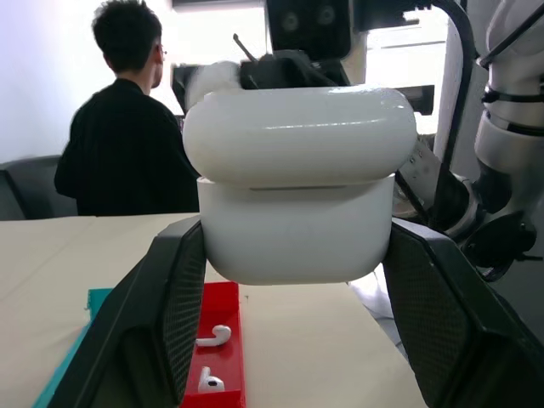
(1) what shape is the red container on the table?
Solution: it's a long, narrow rectangle.
(2) What's the camera's distance to the point at (442, 287) in centimeters? Just the number.
Solution: 6.5
(3) If I drew a straight line from the white case at (297, 182) to the point at (480, 221), how long would it be in centimeters? Just the number.
Solution: 29.4
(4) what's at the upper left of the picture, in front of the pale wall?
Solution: it's a person with dark hair and a black top, facing away from the camera.
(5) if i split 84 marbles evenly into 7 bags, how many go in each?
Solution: each bag gets 12 marbles.
(6) I want the one farther from the camera, the point at (272, 243) or the point at (480, 221).
Solution: point at (480, 221)
(7) What's the camera depth reading for the white case at (297, 182) in centimeters? Just the number.
Solution: 7.6
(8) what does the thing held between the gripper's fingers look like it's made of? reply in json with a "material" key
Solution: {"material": "plastic"}
